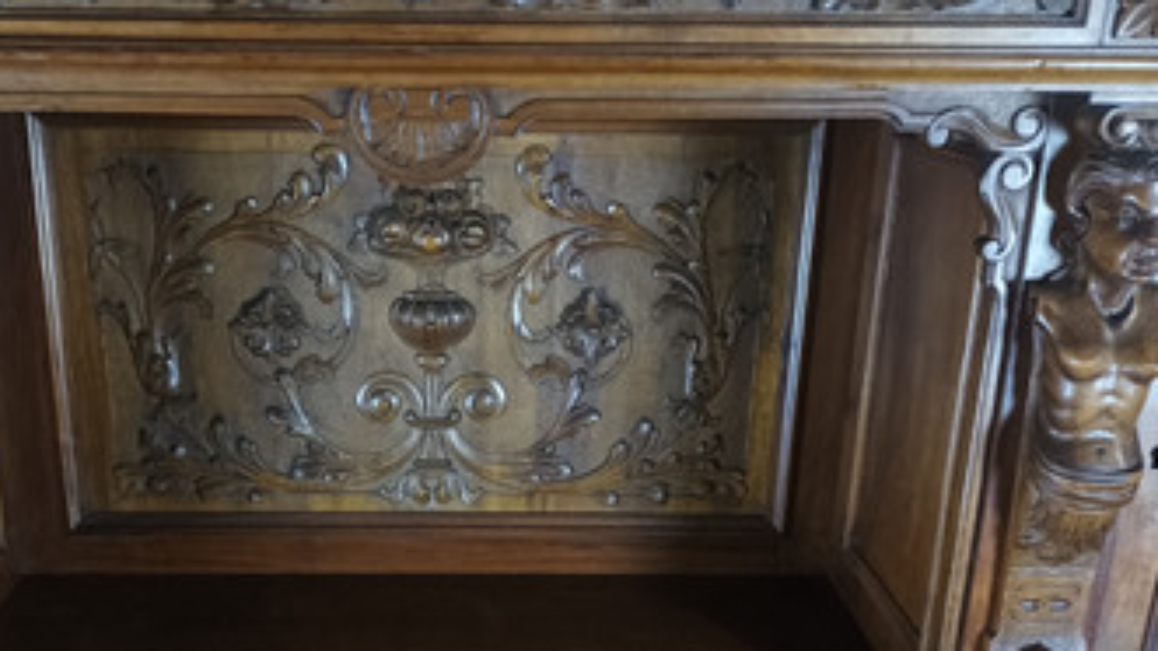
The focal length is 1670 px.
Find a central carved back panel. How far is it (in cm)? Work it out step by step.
Position in the image: (425, 316)
Edge pixels: (61, 309), (795, 316)
Size in the image = √((795 − 61)² + (316 − 309)²) = 734 px
Real size ≈ 65.0 cm
Depth = focal length × real size / size in the image = 1670 × 65.0 / 734 = 147.9 cm
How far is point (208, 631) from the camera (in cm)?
144.3
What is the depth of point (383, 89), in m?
1.118
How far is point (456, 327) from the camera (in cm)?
146.4
